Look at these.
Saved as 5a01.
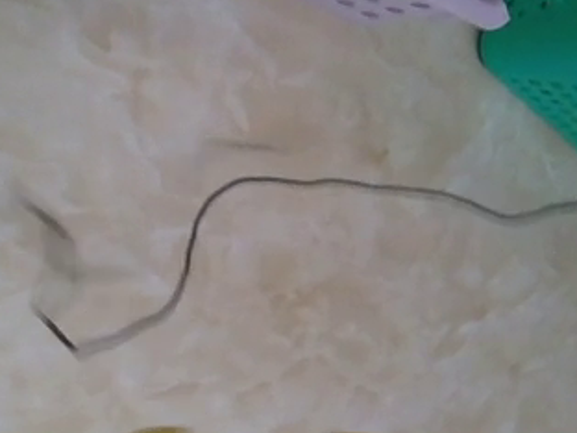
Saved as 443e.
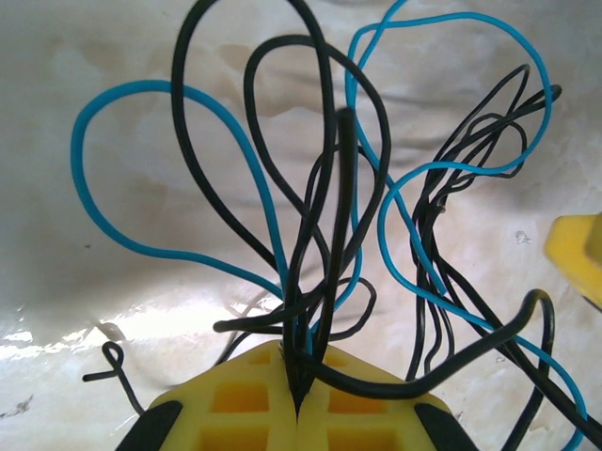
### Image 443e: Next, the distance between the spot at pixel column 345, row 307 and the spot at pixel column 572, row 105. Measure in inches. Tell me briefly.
About 6 inches apart.

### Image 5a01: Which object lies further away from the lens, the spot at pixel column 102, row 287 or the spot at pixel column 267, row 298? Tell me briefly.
The spot at pixel column 267, row 298, by depth.

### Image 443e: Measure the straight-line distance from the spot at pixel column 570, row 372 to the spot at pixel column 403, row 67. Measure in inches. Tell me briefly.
Estimated: 11 inches.

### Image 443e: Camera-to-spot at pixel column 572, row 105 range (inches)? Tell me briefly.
Maybe 8 inches.

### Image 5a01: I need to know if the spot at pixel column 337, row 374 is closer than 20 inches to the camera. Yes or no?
Yes

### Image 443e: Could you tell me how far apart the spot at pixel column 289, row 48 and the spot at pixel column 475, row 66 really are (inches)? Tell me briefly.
About 3 inches, straight-line.

